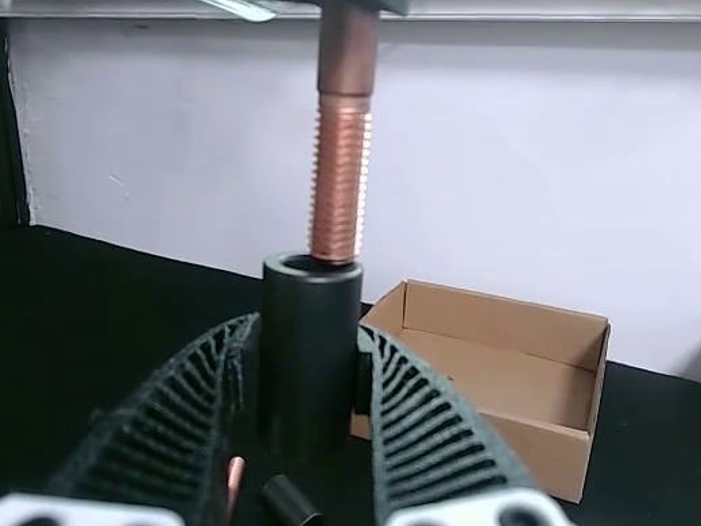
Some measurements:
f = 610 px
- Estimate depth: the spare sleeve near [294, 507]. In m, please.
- Approximately 0.304 metres.
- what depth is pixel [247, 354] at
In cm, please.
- Approximately 11.7 centimetres.
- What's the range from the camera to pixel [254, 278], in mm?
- Approximately 623 millimetres.
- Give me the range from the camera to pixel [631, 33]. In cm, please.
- Approximately 40.5 centimetres.
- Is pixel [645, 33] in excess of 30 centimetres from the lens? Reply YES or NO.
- YES.
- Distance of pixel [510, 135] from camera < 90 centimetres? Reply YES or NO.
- YES.
